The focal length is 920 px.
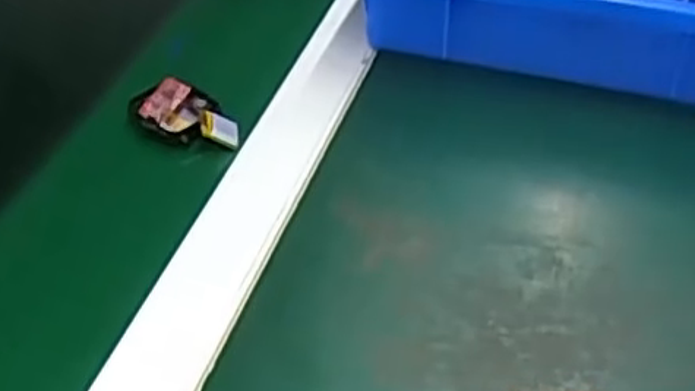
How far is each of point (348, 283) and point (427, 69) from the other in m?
0.18

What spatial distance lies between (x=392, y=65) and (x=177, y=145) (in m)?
0.14

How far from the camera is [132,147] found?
0.48 metres

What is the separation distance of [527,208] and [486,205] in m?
0.02

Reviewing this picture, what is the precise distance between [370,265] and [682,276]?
0.14m

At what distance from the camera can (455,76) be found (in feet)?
1.72

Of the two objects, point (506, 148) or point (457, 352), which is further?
point (506, 148)

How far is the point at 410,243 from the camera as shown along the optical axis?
0.42 metres

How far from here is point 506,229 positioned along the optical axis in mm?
431

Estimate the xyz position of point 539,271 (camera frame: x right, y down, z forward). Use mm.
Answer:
(85, 34, 406)

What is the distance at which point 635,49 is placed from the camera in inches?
18.58

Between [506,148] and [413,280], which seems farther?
[506,148]

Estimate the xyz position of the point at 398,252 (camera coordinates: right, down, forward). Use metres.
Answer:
(0.023, 0.026, 0.421)

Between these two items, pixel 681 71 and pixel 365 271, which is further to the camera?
pixel 681 71

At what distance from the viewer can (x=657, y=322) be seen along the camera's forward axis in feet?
1.27

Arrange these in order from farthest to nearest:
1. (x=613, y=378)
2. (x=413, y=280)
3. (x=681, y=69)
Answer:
(x=681, y=69) → (x=413, y=280) → (x=613, y=378)

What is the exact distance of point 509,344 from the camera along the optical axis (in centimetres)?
37.5

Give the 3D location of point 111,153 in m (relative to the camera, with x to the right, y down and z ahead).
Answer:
(-0.122, -0.022, 0.483)

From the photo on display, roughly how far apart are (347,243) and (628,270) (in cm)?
12.6

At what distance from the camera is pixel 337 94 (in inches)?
21.01

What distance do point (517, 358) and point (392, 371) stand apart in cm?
5.1

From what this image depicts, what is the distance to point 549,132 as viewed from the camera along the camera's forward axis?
19.43 inches

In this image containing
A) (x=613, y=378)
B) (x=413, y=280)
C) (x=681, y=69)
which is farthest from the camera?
(x=681, y=69)
